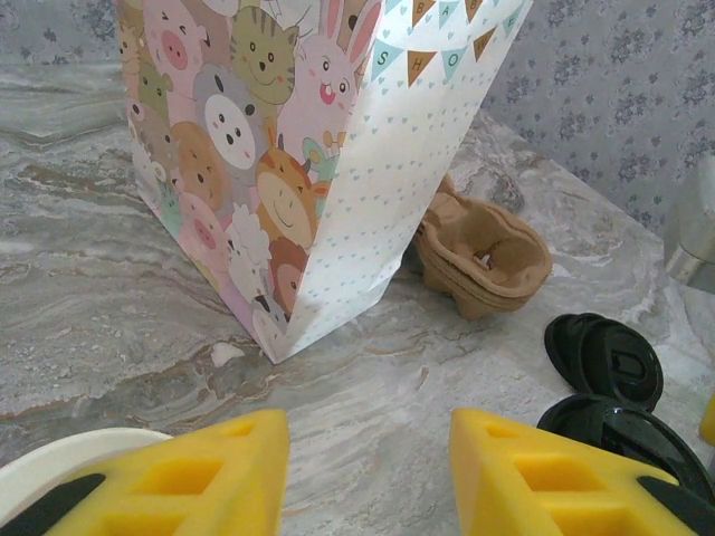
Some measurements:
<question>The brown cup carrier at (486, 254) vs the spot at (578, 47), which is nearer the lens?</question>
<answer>The brown cup carrier at (486, 254).</answer>
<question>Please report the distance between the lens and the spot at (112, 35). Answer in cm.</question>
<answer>53.0 centimeters.</answer>
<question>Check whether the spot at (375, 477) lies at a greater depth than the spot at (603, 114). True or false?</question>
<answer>False.</answer>
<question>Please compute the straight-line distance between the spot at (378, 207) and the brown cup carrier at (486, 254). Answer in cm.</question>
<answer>20.6 centimeters.</answer>
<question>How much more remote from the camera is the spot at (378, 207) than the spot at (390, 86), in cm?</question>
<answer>6.5 centimeters.</answer>
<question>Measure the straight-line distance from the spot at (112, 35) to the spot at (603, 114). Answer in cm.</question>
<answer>69.6 centimeters.</answer>
